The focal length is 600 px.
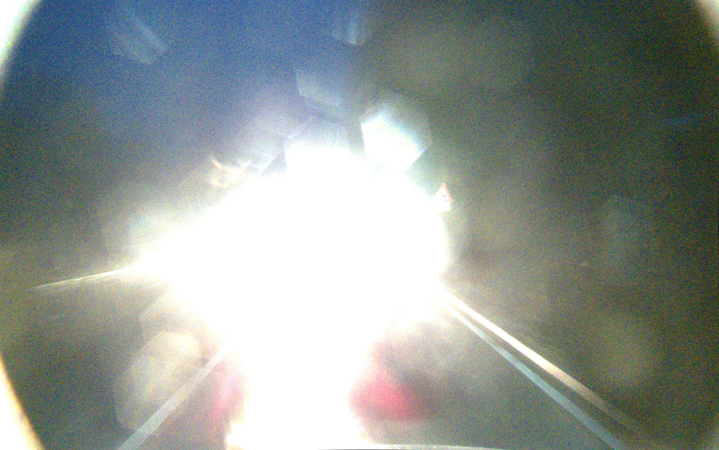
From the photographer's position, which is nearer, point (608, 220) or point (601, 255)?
point (601, 255)

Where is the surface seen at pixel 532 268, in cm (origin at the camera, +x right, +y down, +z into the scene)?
(413, 110, 1498)

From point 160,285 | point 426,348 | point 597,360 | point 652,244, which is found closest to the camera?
point 597,360

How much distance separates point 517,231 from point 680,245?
10605 millimetres

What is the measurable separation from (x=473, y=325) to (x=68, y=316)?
6965 mm

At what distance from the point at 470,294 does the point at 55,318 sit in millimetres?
8571

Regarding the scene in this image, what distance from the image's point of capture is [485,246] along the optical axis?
22494 mm

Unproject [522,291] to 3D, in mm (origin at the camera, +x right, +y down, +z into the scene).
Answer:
(3563, 1505, 13696)

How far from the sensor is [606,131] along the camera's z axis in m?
14.0

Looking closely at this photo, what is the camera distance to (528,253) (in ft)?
54.1

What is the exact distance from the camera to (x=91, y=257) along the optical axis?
4933cm

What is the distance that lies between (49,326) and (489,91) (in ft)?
56.7

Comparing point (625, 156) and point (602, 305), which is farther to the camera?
point (625, 156)

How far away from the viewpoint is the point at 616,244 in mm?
12510

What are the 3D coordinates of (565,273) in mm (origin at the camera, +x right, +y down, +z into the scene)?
(4314, 1069, 13055)

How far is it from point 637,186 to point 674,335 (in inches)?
175

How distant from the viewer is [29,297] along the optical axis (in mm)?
13638

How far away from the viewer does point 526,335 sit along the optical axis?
8215 millimetres

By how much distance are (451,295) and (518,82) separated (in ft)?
38.7

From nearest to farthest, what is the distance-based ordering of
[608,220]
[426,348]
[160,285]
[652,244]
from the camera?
[652,244] < [608,220] < [160,285] < [426,348]

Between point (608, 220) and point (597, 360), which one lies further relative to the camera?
point (608, 220)

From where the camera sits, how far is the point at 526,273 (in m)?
14.9

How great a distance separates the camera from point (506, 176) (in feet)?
74.0
